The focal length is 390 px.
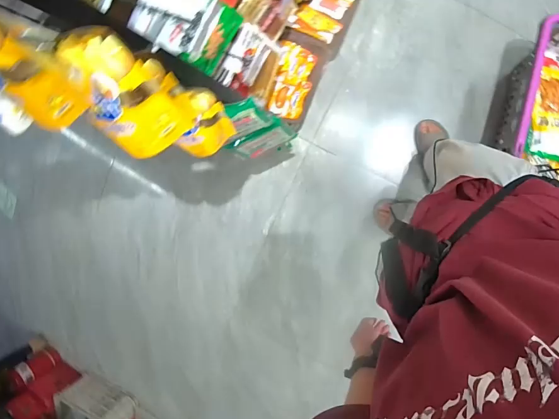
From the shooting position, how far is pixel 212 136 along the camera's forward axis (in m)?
0.602

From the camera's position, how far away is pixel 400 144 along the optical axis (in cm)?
132.0

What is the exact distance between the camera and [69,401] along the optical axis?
1.490m

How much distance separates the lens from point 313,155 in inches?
55.94

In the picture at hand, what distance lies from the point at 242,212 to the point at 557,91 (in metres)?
1.190

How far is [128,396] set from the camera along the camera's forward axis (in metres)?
1.640

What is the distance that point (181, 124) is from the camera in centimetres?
39.3

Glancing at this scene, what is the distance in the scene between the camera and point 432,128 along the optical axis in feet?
4.113

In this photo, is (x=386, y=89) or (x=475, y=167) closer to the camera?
(x=475, y=167)

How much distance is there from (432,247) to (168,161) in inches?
48.68

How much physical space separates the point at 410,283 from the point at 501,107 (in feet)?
3.215

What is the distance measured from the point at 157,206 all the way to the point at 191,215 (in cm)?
16.1

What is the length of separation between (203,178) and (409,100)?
0.837 meters

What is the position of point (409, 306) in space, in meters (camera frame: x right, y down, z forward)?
(0.170, 0.132, 0.490)

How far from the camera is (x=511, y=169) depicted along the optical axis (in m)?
0.499

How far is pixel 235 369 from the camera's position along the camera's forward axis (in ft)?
5.193

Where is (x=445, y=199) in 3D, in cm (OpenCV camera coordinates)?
(25.6, -1.4, 56.0)

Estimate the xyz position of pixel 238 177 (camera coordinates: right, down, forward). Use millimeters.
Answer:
(-161, -121, 1491)

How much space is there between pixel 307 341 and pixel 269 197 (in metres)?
0.598
